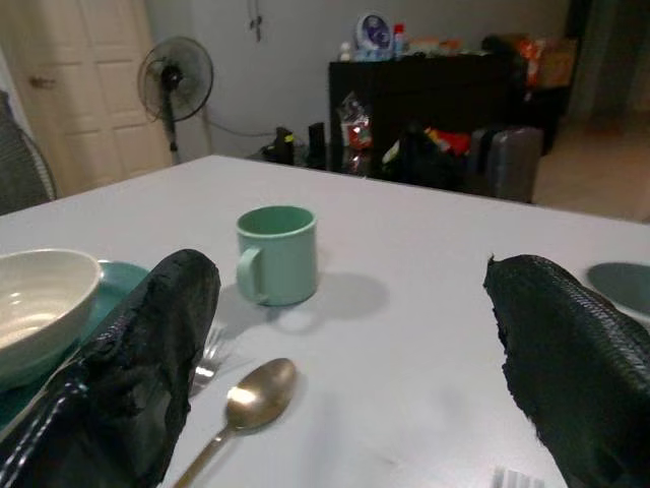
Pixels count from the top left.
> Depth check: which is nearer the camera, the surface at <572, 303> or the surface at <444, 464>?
the surface at <572, 303>
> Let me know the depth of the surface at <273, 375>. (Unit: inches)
around 11.6 inches
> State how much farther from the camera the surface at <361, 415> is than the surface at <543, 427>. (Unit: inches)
around 7.9 inches
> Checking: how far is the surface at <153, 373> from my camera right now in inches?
around 2.6 inches
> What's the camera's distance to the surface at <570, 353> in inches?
around 2.7 inches
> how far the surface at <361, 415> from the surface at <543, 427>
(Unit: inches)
around 8.6 inches
